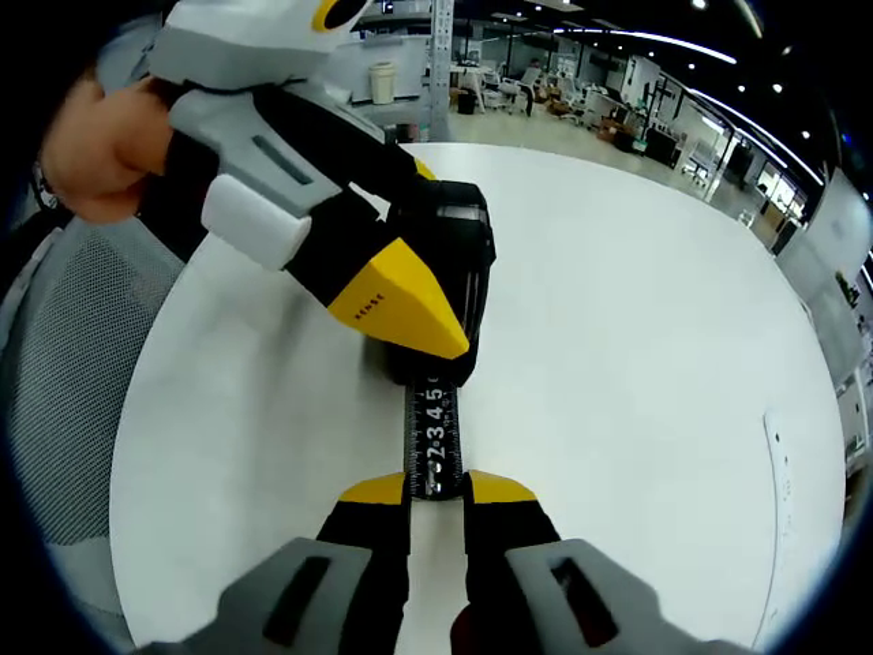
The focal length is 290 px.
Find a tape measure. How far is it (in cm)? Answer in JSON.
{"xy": [434, 467], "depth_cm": 10.9}
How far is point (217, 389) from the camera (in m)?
0.14
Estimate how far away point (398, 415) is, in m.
0.14
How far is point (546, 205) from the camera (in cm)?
26.9
